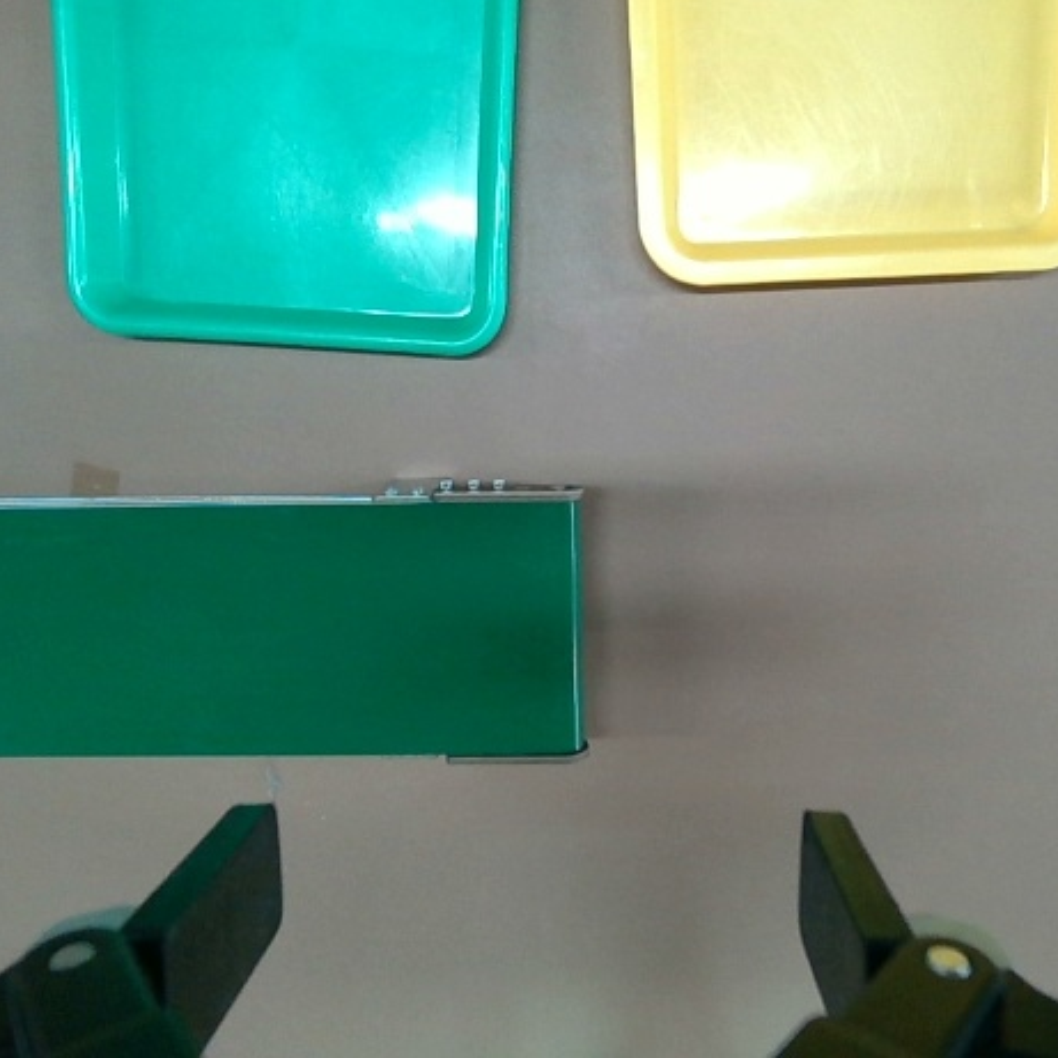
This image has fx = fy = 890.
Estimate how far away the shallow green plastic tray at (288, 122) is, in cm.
50.4
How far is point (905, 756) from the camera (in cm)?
59.0
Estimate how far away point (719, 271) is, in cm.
50.9
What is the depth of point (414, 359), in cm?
54.1
